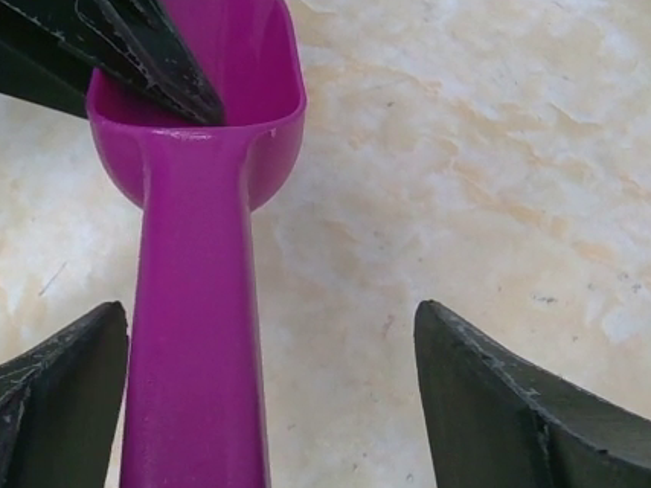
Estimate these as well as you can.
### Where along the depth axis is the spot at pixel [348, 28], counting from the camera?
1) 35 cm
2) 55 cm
1) 35 cm

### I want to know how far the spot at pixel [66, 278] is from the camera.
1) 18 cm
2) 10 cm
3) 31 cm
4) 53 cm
3) 31 cm

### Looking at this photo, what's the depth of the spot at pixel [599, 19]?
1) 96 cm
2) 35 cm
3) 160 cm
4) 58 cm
2) 35 cm

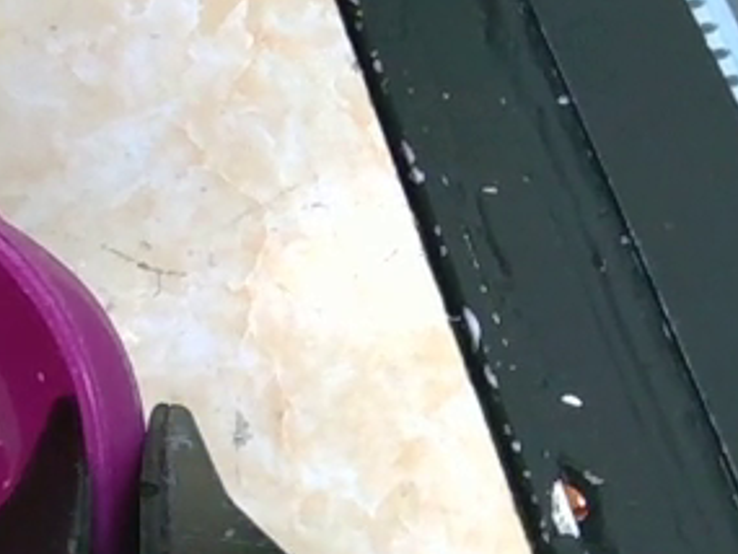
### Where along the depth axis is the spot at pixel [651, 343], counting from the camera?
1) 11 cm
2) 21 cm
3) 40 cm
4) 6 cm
3) 40 cm

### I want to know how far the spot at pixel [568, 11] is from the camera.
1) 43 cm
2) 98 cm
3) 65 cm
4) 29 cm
1) 43 cm

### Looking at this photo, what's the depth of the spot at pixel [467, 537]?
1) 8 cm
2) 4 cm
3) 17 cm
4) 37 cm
4) 37 cm

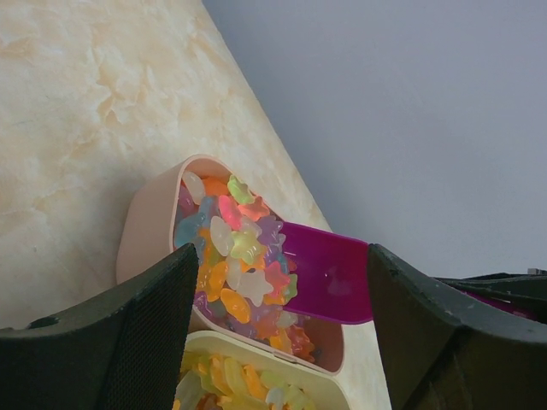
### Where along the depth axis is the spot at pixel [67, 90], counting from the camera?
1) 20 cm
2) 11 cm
1) 20 cm

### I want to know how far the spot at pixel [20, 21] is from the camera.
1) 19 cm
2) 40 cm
1) 19 cm

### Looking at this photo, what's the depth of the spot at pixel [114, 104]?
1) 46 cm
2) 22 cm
2) 22 cm

